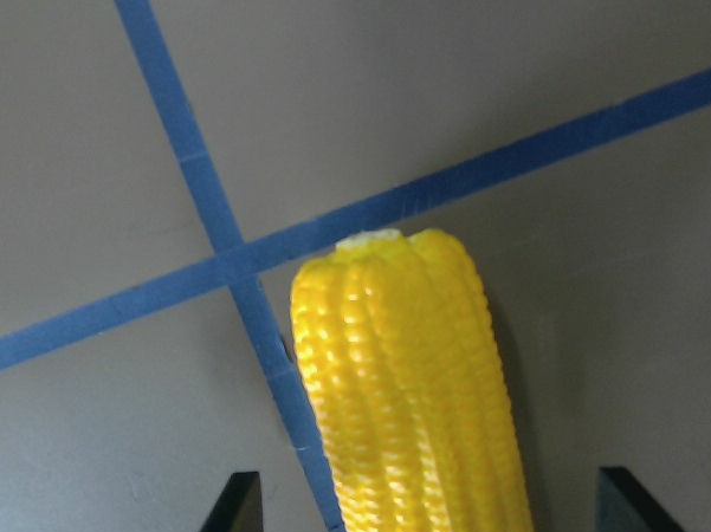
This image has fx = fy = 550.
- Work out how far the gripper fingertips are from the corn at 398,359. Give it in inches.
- roughly 2.2 in
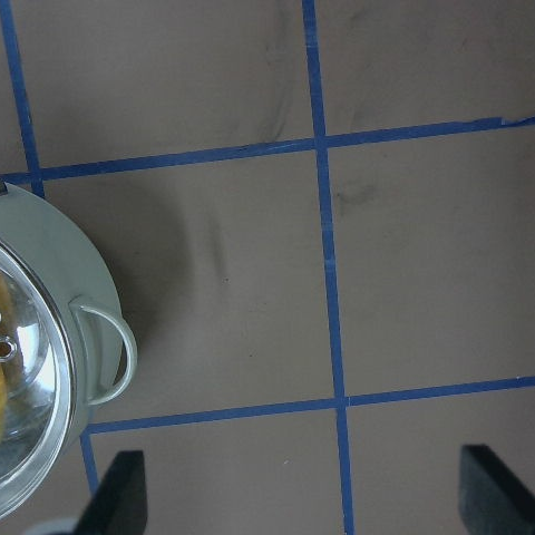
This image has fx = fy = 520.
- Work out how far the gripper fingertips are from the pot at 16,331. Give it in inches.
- roughly 12.3 in
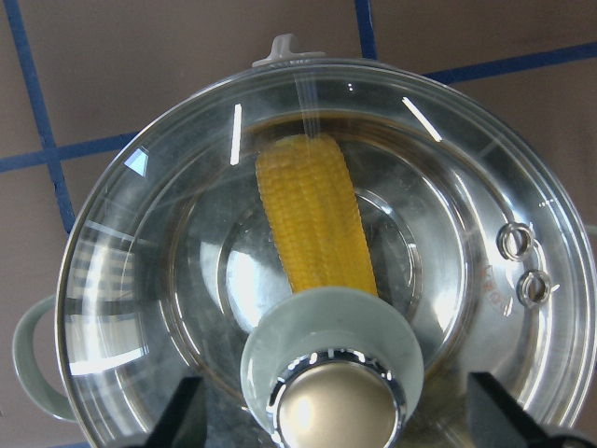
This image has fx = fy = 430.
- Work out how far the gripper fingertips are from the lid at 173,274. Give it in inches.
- roughly 5.0 in
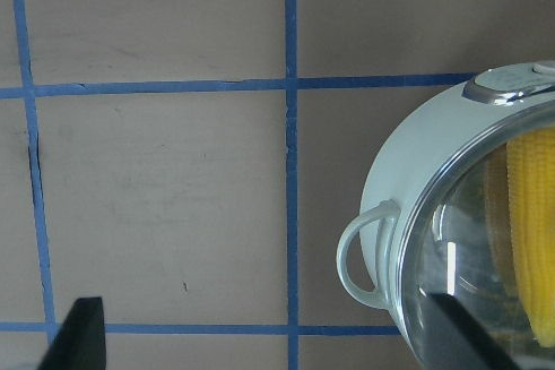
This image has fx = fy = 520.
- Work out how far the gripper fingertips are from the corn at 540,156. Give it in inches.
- roughly 11.9 in
